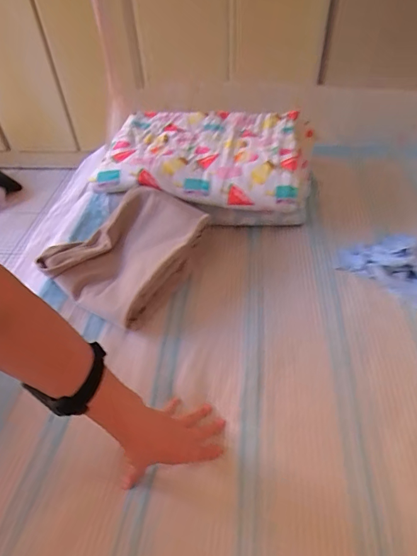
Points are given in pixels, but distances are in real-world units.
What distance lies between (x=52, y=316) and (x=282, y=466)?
386 millimetres

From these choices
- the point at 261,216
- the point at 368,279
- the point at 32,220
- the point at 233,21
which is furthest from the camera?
the point at 32,220

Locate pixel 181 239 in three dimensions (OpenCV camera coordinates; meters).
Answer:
(-0.058, -0.081, 0.773)

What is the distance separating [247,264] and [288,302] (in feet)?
0.45

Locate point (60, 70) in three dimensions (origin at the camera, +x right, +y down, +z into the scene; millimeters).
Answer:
(-669, -940, 1654)

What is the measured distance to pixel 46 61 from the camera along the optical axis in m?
1.65

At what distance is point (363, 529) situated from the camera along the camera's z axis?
0.45 metres

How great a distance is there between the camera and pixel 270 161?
82.2 cm

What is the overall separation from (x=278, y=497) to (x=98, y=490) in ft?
0.81

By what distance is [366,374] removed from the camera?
0.61 m

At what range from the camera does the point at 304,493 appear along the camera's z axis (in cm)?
49.5

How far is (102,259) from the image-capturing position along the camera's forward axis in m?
0.79

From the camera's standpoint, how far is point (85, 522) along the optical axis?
47.9cm

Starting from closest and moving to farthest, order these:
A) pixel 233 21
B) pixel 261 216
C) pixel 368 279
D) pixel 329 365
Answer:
pixel 329 365 → pixel 368 279 → pixel 261 216 → pixel 233 21

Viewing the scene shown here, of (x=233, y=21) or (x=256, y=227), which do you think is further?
(x=233, y=21)

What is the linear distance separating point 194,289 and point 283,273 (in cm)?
19.4

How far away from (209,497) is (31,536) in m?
0.23

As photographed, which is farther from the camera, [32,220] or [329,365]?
[32,220]

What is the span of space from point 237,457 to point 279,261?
0.42 meters

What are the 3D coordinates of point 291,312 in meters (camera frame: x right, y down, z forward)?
(0.164, 0.068, 0.723)

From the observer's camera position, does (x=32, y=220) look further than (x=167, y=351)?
Yes

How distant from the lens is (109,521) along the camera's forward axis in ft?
1.59

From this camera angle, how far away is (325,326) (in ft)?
2.27
